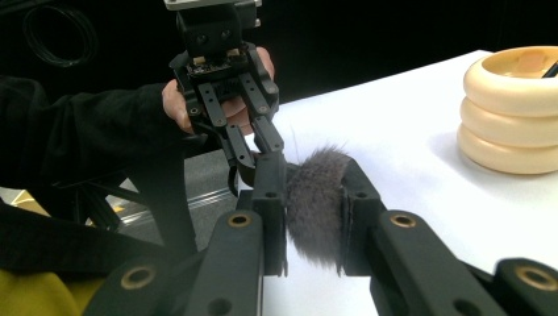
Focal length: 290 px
Tell me how far into the scene the surface at <512, 129> sits, measured from the camera.
Answer: Looks like 10.1 inches.
How far does the surface at <300, 211> lie from the point of view of this shot?
Answer: 3.4 inches or so.
Depth estimate for the surface at <456, 212>, please.
Answer: 10.4 inches, roughly.
nearer the camera? the surface at <377, 46> or the surface at <37, 120>
Answer: It's the surface at <37, 120>.
The surface at <38, 167> — depth?
Answer: Its depth is about 13.1 inches.
Report the depth value at the surface at <159, 133>.
Answer: Depth: 13.1 inches.
